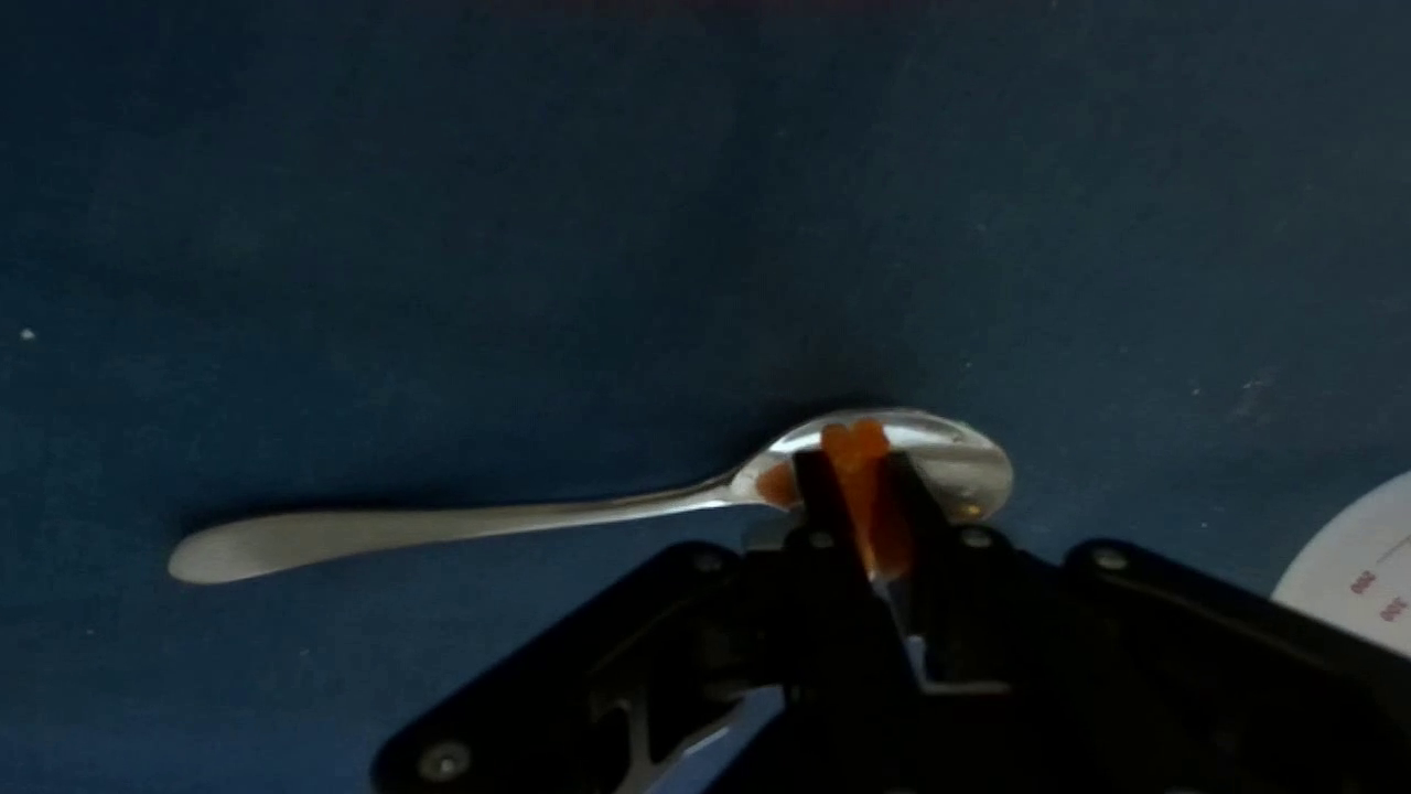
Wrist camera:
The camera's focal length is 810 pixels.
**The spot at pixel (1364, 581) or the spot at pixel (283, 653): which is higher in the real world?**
spot at pixel (1364, 581)

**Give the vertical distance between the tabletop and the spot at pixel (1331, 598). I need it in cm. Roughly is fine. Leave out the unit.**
2

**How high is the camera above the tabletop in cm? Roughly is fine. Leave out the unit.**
15

